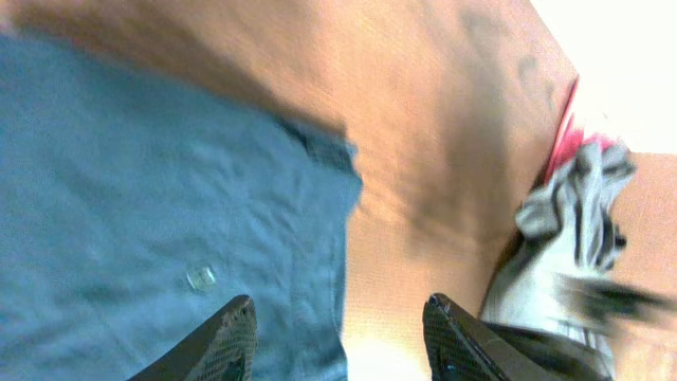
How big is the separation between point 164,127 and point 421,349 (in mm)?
393

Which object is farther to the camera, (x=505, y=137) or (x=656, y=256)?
(x=656, y=256)

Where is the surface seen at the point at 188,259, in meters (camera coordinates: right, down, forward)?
(-0.112, 0.050, 0.251)

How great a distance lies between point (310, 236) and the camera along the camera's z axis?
1.019 feet

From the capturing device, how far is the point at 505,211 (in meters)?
0.50

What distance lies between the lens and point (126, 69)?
210mm

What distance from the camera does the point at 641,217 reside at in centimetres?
74.5

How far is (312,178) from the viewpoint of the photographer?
0.987 feet

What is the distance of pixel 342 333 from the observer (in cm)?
35.3

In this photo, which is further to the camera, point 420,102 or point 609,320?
point 420,102

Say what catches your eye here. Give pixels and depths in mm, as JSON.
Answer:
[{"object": "small button", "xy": [199, 277], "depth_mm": 257}]

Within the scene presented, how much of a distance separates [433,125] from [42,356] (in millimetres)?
376

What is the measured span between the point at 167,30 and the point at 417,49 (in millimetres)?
232

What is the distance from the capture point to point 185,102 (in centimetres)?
23.2

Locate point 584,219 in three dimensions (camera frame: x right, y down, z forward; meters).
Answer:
(0.379, 0.044, 0.530)

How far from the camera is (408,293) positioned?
15.97 inches

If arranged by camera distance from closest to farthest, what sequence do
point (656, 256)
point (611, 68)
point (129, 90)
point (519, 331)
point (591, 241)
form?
point (129, 90), point (519, 331), point (611, 68), point (591, 241), point (656, 256)

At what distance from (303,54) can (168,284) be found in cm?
20.2
